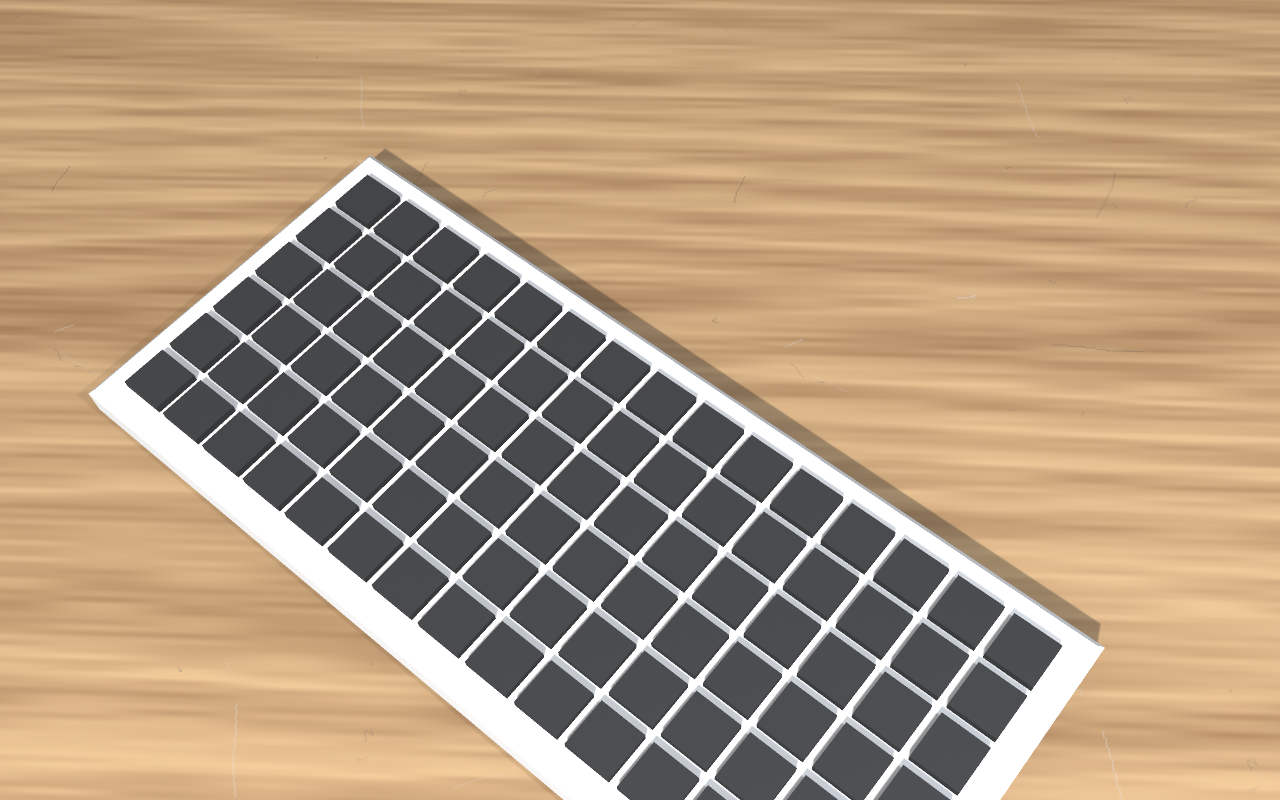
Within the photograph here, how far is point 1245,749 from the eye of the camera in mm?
396

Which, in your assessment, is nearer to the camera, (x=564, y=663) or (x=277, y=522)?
(x=564, y=663)

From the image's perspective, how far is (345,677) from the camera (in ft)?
1.362

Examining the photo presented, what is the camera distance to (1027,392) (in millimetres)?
460

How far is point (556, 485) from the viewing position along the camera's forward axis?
0.428 meters

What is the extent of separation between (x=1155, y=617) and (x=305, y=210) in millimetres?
313

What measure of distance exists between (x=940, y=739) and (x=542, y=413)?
156 mm

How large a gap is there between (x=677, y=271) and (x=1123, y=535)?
6.79 inches

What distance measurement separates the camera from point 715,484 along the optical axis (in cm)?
42.6

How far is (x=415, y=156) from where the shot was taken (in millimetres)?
520

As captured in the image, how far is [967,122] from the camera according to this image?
1.711 feet

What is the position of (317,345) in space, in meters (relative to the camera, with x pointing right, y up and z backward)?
(-0.106, 0.018, -0.457)

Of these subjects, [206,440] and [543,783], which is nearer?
[543,783]

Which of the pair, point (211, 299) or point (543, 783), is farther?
point (211, 299)

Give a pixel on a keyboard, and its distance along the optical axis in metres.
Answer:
[584,526], 0.423 metres

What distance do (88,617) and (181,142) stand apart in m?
0.193

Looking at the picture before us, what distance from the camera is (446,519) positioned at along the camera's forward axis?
0.423 metres

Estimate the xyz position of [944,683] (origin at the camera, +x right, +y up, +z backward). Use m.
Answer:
(0.086, -0.080, -0.391)
